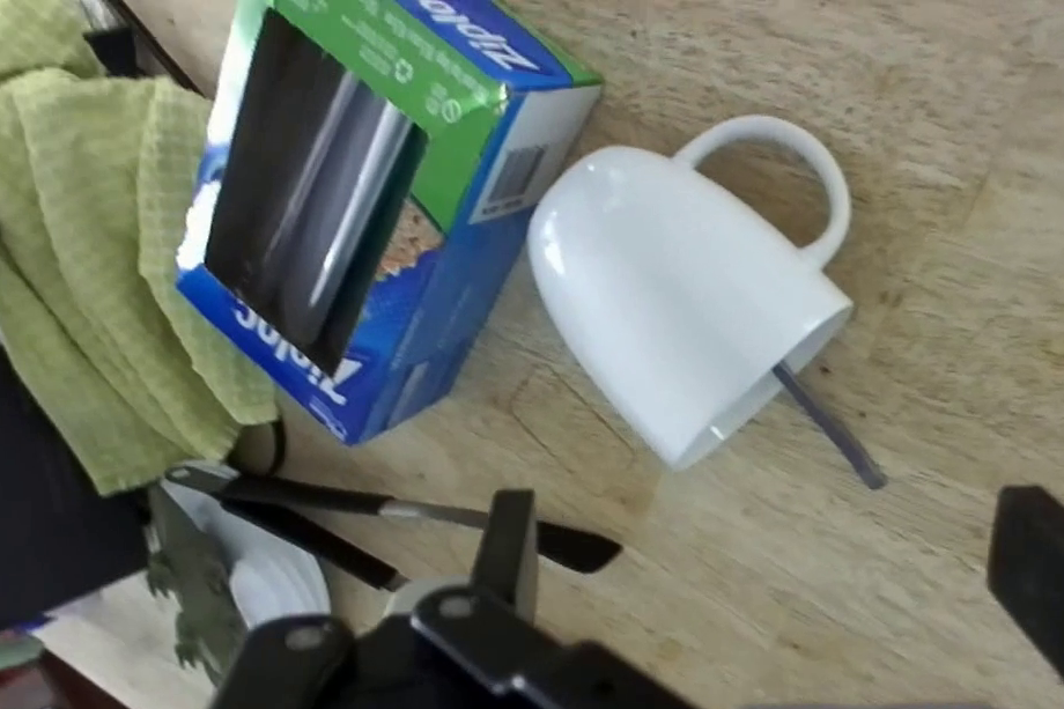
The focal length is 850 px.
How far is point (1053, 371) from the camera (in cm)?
33.2
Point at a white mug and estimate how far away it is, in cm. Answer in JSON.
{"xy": [688, 298], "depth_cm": 30.3}
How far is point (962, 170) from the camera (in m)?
0.32
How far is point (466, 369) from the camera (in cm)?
46.9
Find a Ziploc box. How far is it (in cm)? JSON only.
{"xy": [488, 88], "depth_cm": 31.3}
